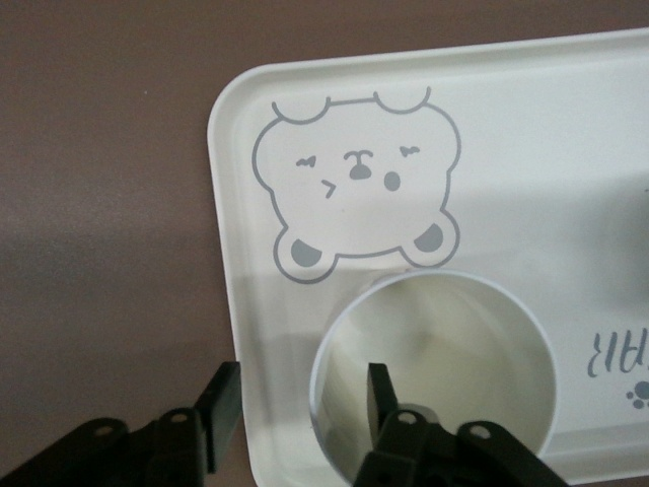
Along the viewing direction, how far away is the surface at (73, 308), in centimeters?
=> 19.6 centimeters
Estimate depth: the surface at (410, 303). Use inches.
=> 7.5 inches
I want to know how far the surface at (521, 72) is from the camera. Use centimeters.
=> 19.5 centimeters
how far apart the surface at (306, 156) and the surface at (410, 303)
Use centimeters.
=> 8.8 centimeters
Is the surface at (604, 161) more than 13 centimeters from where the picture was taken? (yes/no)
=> yes
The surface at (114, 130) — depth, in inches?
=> 7.6 inches
